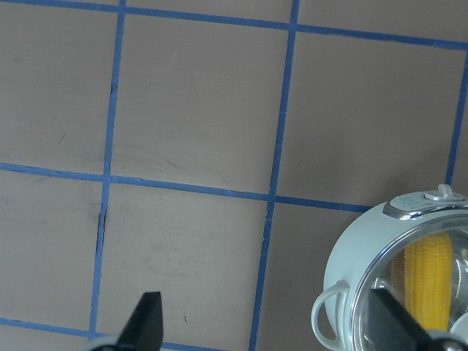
* **fingertip-to-long yellow corn cob located at (428, 256) lateral offset:** 21 cm to the right
* **forward distance from the fingertips along the tool axis to the long yellow corn cob located at (428, 256):** 22 cm
